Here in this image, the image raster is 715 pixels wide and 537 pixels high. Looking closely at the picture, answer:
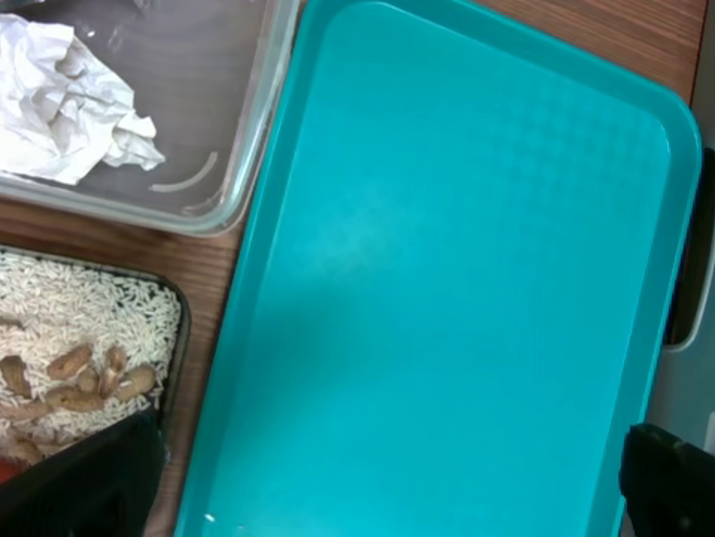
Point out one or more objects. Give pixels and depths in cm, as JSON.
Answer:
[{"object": "crumpled napkin", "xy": [36, 97], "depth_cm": 22.6}]

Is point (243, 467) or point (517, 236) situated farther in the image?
point (517, 236)

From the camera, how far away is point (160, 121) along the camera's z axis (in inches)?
10.75

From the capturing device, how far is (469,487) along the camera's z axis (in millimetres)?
324

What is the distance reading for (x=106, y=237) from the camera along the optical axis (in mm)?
274

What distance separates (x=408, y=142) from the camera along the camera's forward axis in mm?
306

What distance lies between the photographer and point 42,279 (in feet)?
0.86

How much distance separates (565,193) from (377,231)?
0.14 metres

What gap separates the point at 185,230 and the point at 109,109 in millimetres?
93

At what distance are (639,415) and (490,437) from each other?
118 millimetres

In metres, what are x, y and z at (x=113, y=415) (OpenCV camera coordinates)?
(-0.131, 0.079, 0.270)

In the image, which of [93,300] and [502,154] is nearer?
[93,300]

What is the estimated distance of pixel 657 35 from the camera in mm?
347

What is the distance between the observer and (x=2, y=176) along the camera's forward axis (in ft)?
0.75

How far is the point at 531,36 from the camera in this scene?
1.001 ft

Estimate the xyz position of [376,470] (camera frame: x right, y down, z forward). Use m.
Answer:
(0.012, 0.130, 0.309)

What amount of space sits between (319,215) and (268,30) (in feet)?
0.39

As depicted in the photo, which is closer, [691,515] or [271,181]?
[691,515]
